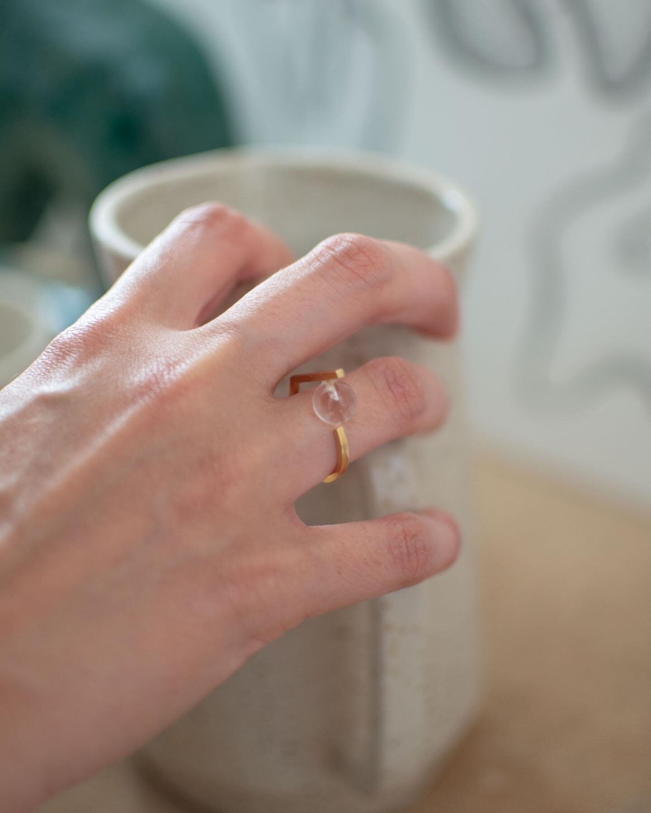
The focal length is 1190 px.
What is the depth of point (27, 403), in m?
0.231
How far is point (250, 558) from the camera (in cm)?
22.6
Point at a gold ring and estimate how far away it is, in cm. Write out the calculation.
Location: (331, 410)
Opposite edges: (322, 371), (345, 470)
Span in pixels = sqrt((345 - 322)^2 + (470 - 371)^2) = 102 px
Physical span: about 2.0 cm
Depth = focal length * physical span / span in pixels = 1190 * 2.0 / 102 = 23.3 cm
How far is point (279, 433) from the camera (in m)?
0.229
